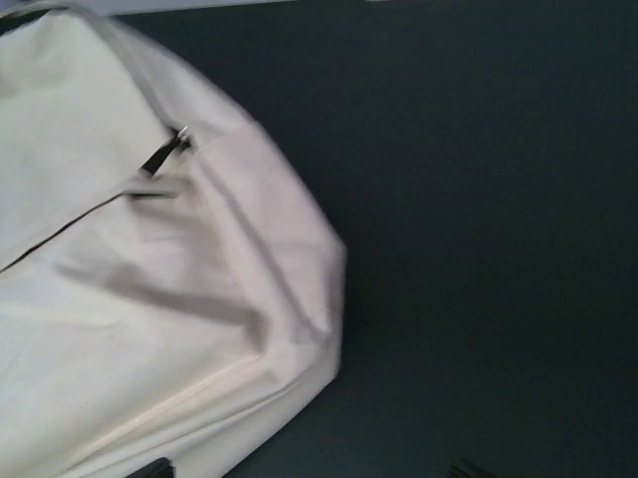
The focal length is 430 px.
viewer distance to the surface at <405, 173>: 37.9 centimeters.
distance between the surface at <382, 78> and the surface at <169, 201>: 25.1 centimeters.
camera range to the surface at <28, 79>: 41.5 centimeters.
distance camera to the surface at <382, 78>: 44.4 centimeters.
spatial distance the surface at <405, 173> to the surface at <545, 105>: 13.3 centimeters.
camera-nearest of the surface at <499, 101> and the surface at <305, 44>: The surface at <499, 101>.
